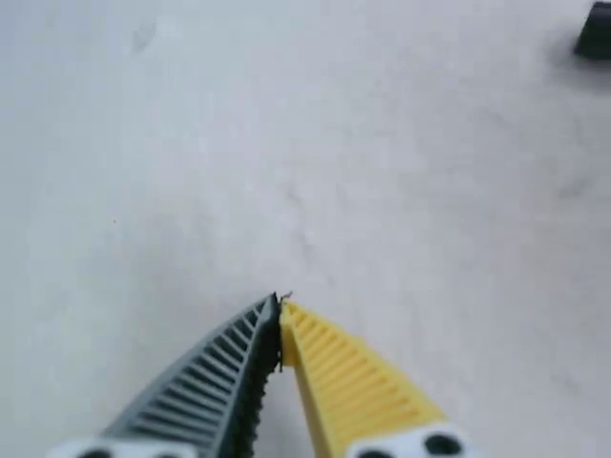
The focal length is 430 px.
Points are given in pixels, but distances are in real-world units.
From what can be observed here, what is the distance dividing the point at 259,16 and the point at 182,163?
8.8 centimetres

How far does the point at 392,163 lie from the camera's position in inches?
6.62

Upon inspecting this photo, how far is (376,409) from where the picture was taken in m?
0.086

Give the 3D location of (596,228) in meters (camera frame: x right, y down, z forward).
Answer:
(0.091, -0.001, 0.136)

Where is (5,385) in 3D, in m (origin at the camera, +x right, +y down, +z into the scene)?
(-0.146, 0.075, 0.207)

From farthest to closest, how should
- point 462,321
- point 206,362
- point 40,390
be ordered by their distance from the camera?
point 40,390 > point 462,321 > point 206,362

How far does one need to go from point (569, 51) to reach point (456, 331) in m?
0.109

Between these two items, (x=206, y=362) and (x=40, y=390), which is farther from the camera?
(x=40, y=390)

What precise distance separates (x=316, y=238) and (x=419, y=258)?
41mm

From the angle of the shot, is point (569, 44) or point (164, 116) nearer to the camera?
point (569, 44)

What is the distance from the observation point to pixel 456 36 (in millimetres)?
175

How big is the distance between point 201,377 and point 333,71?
14.7cm

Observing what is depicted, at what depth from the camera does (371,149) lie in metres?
0.173

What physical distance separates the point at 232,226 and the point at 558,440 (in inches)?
5.45

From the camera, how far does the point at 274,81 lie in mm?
206

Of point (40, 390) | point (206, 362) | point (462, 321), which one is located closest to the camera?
point (206, 362)

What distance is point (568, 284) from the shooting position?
0.441ft

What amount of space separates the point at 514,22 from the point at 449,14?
0.026 meters

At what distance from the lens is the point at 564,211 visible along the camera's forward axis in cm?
14.0

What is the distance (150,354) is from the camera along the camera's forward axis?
0.185 metres

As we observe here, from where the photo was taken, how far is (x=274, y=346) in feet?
0.397

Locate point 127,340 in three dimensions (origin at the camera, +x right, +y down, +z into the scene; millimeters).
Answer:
(-80, 48, 191)
